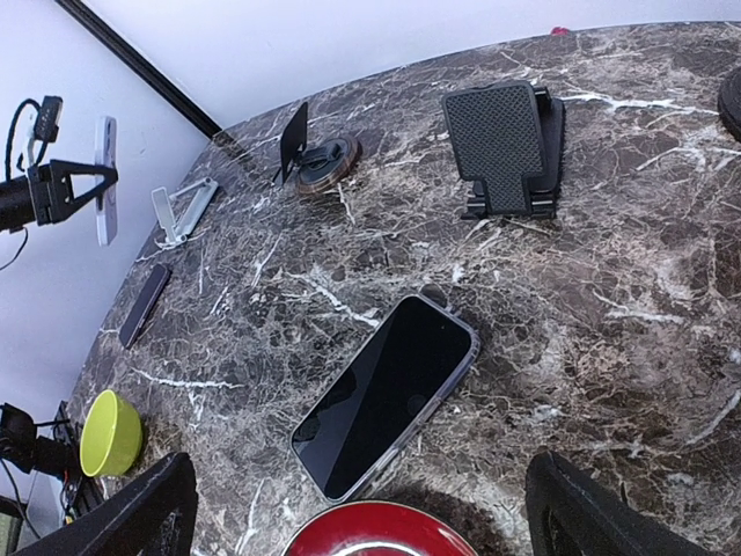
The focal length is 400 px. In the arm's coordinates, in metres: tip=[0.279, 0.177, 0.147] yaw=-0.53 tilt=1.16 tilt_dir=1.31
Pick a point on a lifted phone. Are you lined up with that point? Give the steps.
Lifted phone: at (107, 218)
Spot straight below the gripper: (495, 499)
Gap right in the image ≈ -0.334 m
Gap up in the image ≈ 0.275 m
Image right, in the arm's axes = (cos(yaw), sin(yaw)) = (cos(-0.53), sin(-0.53)) = (0.863, -0.506)
Image up, in the arm's axes = (-sin(yaw), cos(yaw)) = (0.506, 0.863)
Move = gap right × image right + gap up × image up = -0.334 × (0.863, -0.506) + 0.275 × (0.506, 0.863) = (-0.149, 0.406) m
Target = tip + move = (0.279, 0.177) + (-0.149, 0.406) = (0.130, 0.583) m
Length of the move = √((-0.149)² + 0.406²) = 0.432 m
Lined up (within 0.02 m)? 0.432 ≥ 0.02, so no
